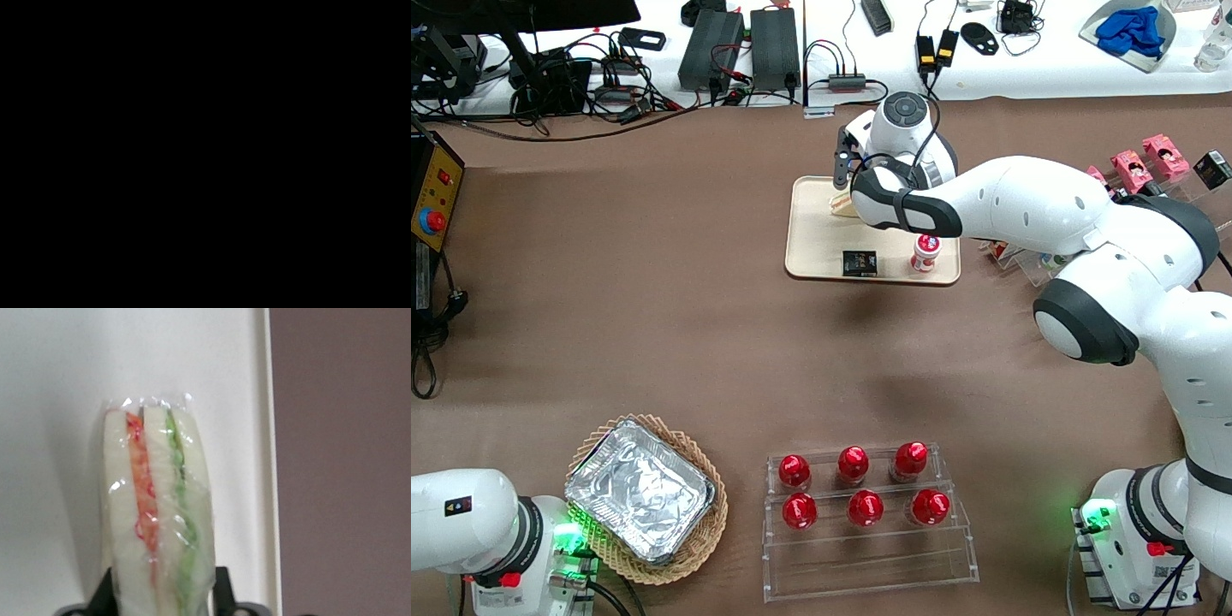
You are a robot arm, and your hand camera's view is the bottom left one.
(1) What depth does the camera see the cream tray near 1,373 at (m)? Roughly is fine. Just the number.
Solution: 0.19
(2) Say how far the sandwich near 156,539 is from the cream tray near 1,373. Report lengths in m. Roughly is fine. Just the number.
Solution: 0.13
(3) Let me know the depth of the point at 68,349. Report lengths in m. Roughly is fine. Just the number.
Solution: 0.20
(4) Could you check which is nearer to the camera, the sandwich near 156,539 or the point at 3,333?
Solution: sandwich near 156,539
